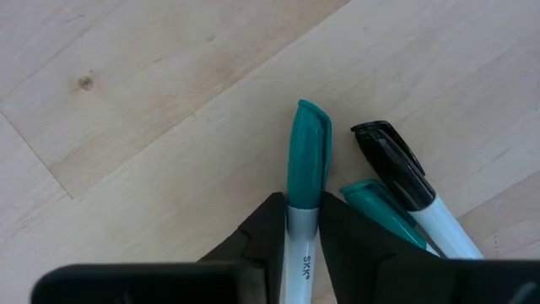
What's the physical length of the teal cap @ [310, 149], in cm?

~3.6cm

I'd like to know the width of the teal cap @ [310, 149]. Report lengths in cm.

~1.4cm

